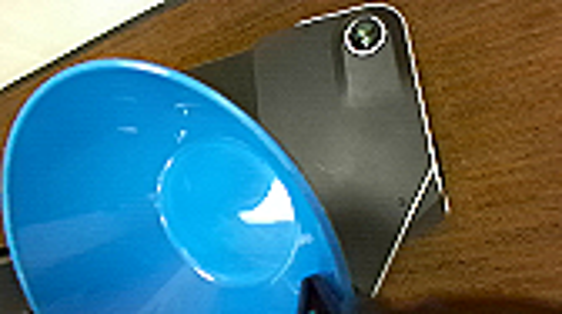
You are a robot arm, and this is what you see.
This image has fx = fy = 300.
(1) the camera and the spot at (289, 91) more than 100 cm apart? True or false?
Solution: false
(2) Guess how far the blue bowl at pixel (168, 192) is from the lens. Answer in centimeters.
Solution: 19.7
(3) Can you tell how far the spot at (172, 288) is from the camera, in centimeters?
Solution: 18.2
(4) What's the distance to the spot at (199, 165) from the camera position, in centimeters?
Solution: 18.8
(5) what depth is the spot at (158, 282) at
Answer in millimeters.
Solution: 183
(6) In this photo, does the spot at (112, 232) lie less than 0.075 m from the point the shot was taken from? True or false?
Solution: false
